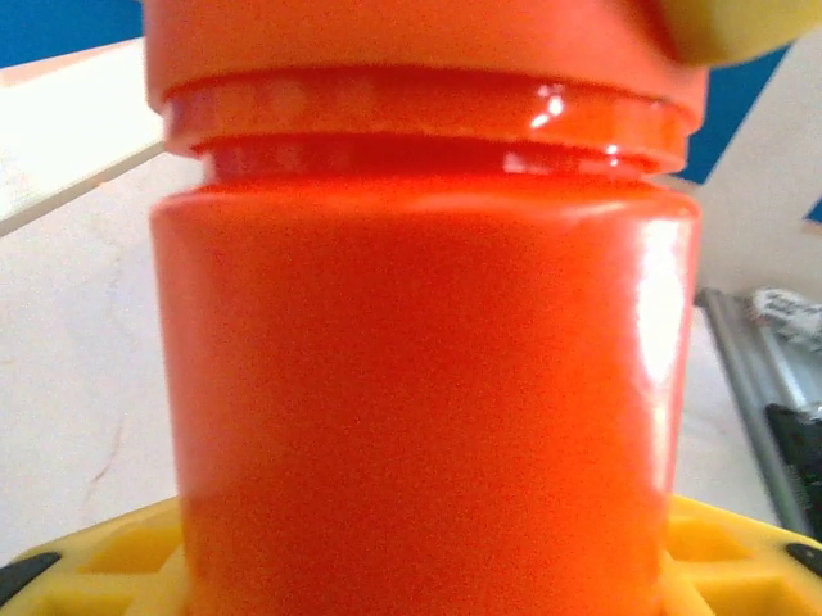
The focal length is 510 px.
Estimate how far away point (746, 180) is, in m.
0.585
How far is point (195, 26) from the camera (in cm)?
4.5
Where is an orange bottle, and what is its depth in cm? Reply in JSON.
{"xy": [427, 266], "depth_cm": 4.4}
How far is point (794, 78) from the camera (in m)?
0.521
